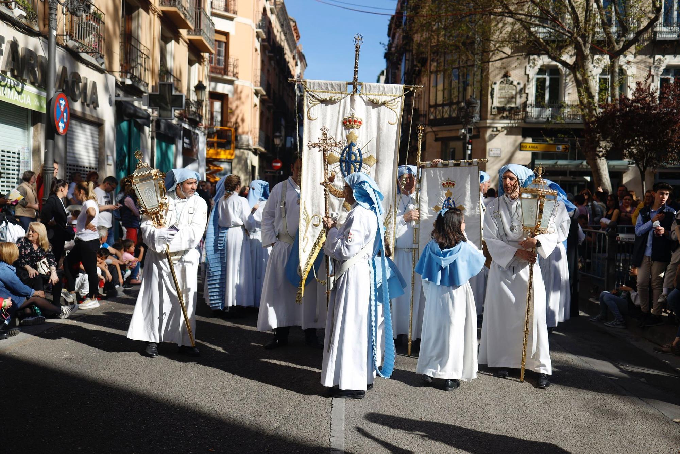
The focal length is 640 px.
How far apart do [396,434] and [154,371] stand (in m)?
2.58

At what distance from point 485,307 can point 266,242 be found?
2.68m

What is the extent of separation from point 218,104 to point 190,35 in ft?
33.0

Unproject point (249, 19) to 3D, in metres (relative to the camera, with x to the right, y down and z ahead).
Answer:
(-5.00, -11.42, 35.28)

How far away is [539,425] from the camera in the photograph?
16.0ft

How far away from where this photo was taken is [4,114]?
1202cm

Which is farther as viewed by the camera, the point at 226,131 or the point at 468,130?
the point at 226,131

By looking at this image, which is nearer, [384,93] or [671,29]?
[384,93]

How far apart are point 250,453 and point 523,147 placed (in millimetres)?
23564

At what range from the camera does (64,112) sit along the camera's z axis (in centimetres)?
1171

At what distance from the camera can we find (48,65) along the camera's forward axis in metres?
10.9

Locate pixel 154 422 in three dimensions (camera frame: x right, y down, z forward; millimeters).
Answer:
(-1344, 1418, 4633)

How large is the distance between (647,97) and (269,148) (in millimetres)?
28875

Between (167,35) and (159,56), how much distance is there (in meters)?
1.69

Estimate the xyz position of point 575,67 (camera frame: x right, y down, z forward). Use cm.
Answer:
(672, -456, 1827)

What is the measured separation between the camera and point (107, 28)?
1645 cm

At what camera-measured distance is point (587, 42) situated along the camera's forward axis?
17812 millimetres

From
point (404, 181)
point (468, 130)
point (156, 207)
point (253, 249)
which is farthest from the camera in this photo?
point (468, 130)

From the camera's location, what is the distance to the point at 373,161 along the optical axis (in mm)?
7090

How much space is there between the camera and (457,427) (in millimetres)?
4770

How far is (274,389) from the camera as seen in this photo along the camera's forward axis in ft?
18.3

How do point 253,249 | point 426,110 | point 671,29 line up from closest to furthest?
point 253,249, point 671,29, point 426,110

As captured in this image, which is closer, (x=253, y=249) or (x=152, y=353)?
(x=152, y=353)
